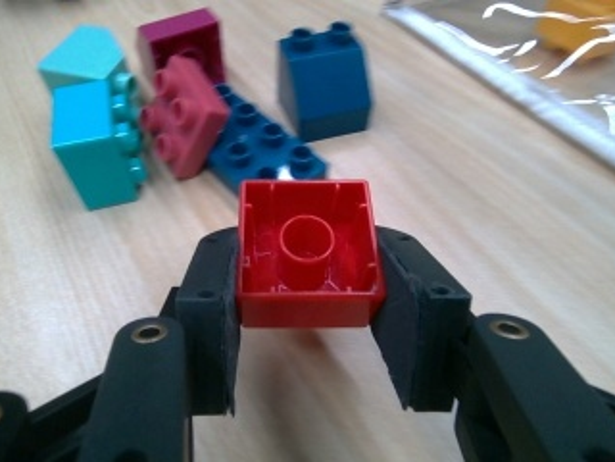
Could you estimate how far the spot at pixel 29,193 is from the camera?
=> 0.150 metres
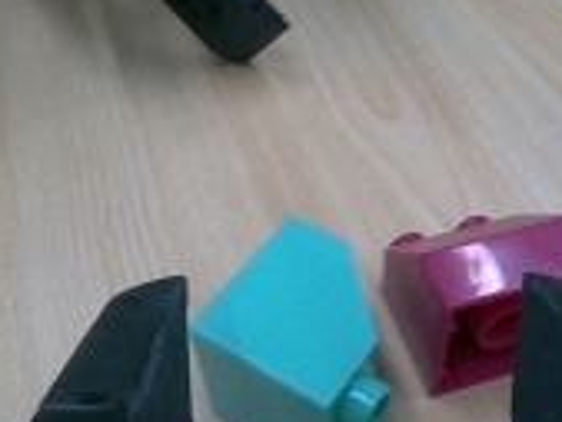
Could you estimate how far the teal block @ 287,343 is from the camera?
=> 0.120 metres
